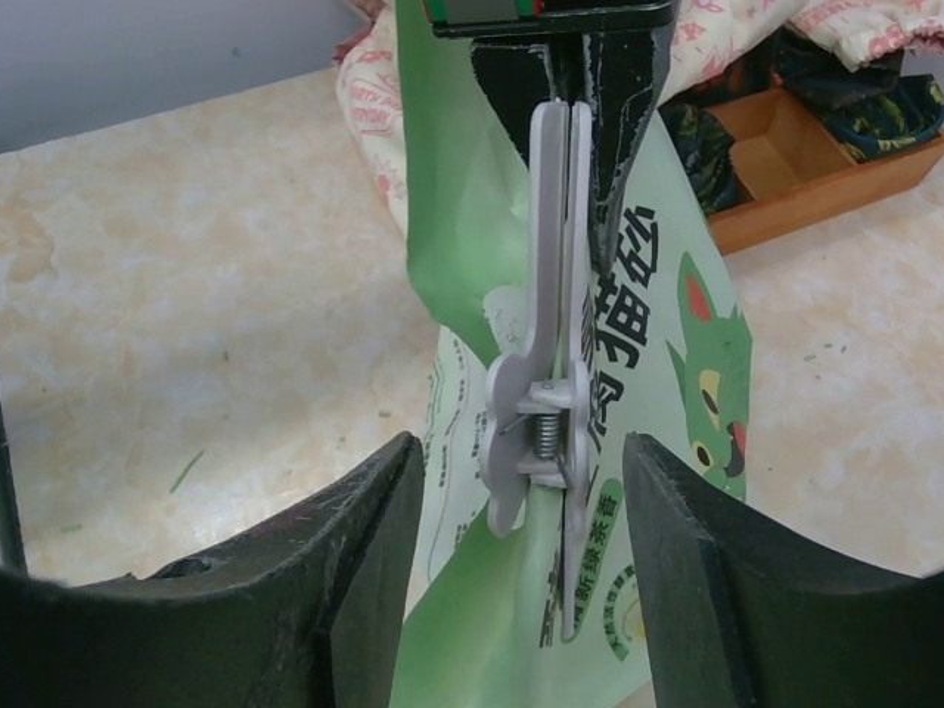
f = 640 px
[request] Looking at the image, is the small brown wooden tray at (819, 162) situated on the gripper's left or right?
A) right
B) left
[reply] A)
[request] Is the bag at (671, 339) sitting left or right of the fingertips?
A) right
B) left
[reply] A)
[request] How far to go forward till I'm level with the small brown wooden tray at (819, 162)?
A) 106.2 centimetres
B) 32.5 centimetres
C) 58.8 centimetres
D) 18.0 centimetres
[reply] B)
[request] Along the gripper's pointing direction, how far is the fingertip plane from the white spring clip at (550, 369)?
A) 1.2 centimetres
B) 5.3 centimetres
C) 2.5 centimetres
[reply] C)
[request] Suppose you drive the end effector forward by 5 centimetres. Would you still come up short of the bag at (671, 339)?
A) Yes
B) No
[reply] A)
